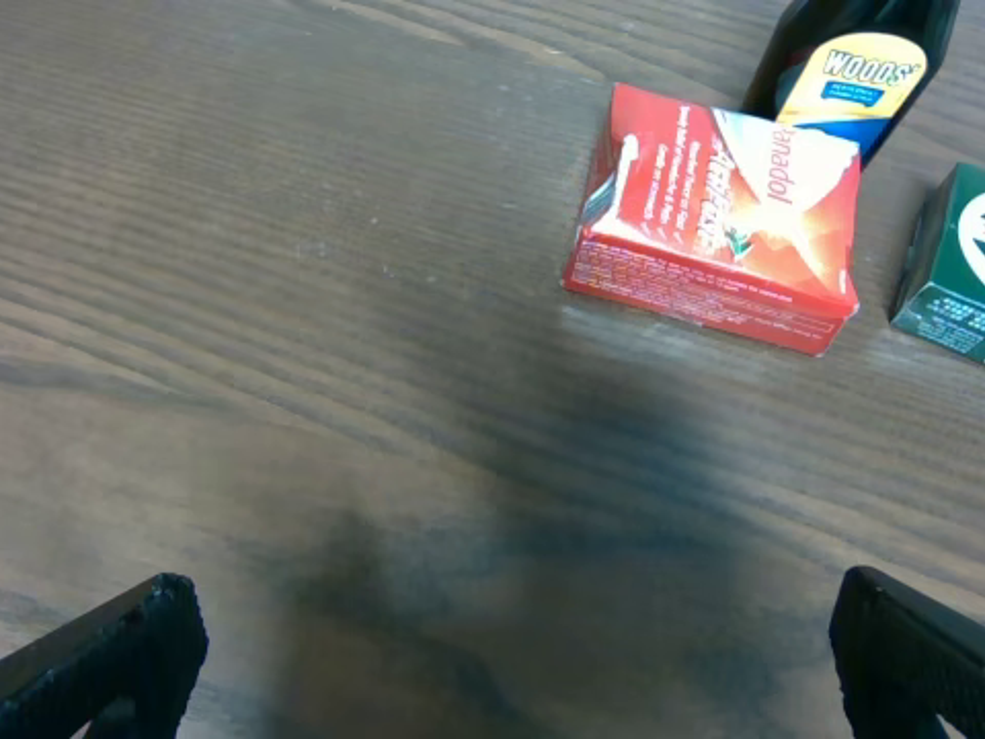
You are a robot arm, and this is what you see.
The horizontal and vertical correction to target the dark bottle is 108 mm right and 71 mm up.
Along the tool axis, the red box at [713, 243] sits beyond the tool tip by 124 mm.
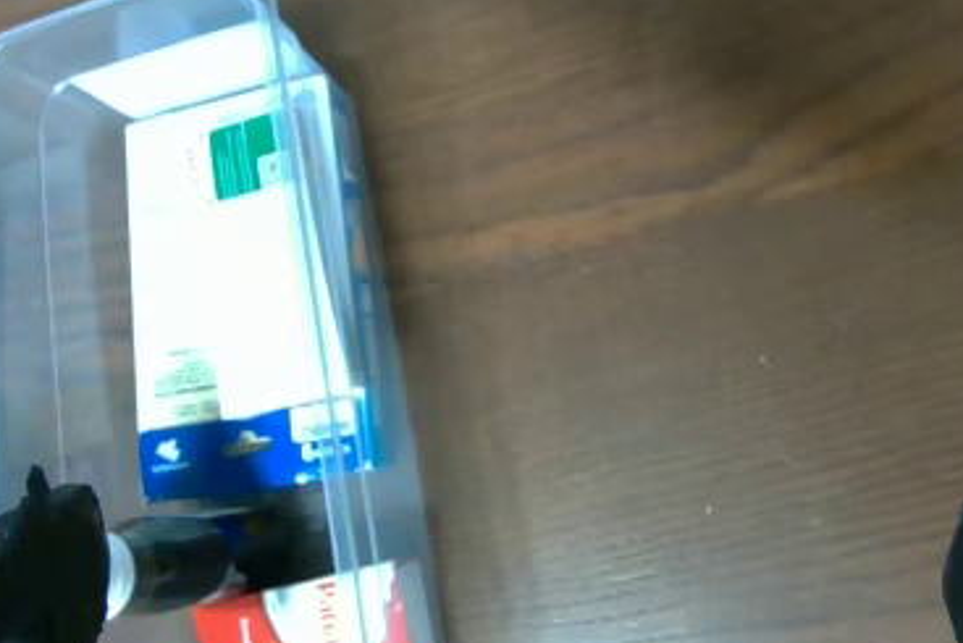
The horizontal and vertical correction to target the container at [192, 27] is 134 mm left and 11 mm up.
Along the tool axis, the container sits beyond the tool tip by 272 mm.
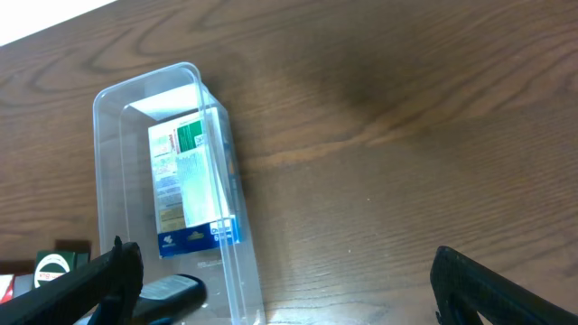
Along the tool axis, the container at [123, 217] sits beyond the tool tip by 197 mm.
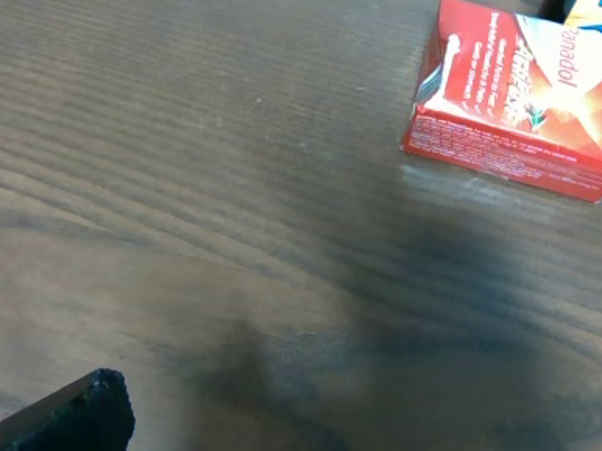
Along the tool axis, the red box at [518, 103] sits beyond the tool tip by 128 mm.
